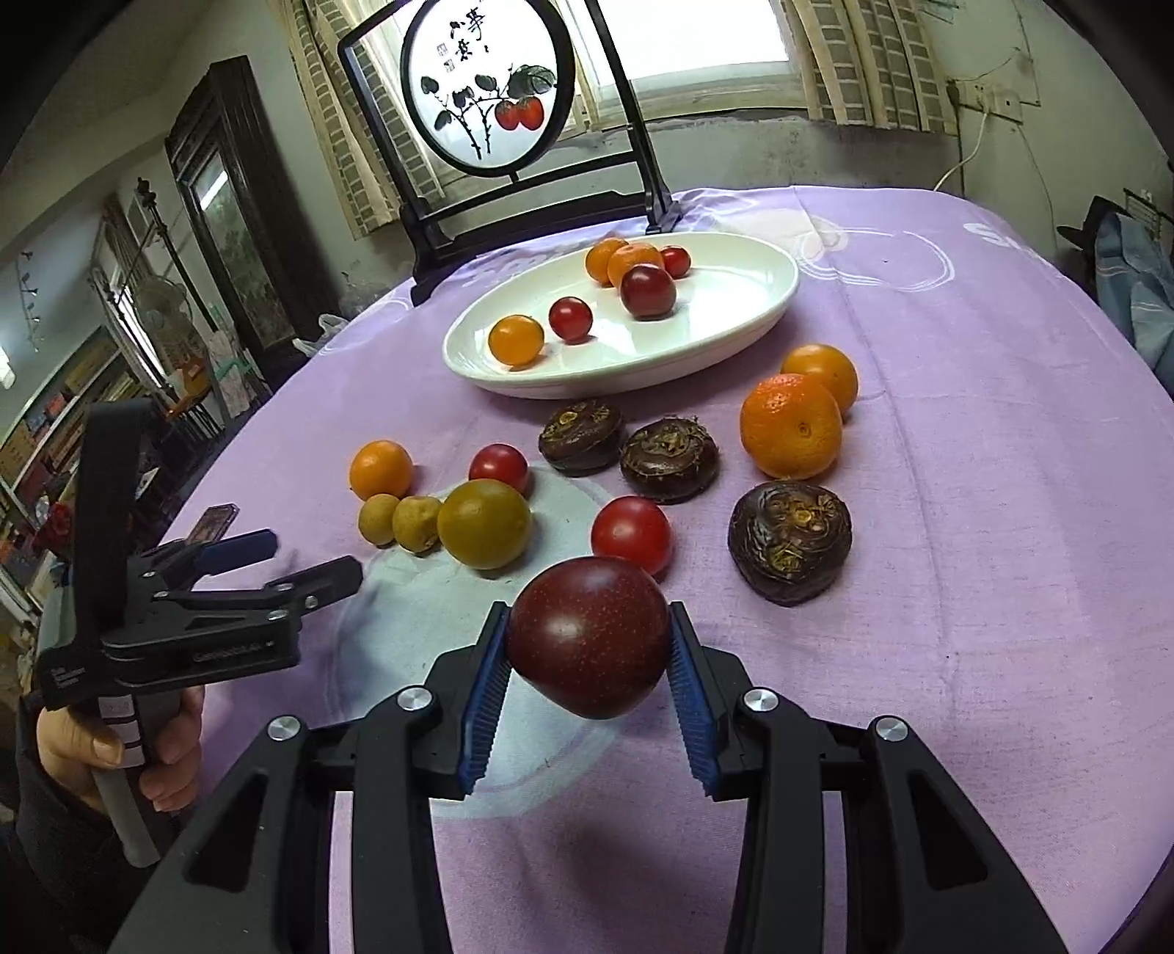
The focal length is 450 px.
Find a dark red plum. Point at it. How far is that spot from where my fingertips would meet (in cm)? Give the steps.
Where the fingertips would meet: at (593, 624), depth ≈ 12.9 cm
Dark red plum: at (588, 646), depth ≈ 9.5 cm
Ahead = object depth - fingertip depth = 9.5 - 12.9 = -3.4 cm
Right of the fingertips ≈ -0.1 cm
Down from the fingertips ≈ -0.4 cm
Distance = sqrt(ahead^2 + right^2 + down^2) = sqrt((-3.4)^2 + (-0.1)^2 + (-0.4)^2) = 3.4 cm
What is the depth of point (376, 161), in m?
0.888
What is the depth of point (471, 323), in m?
0.337
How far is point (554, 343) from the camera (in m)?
0.307
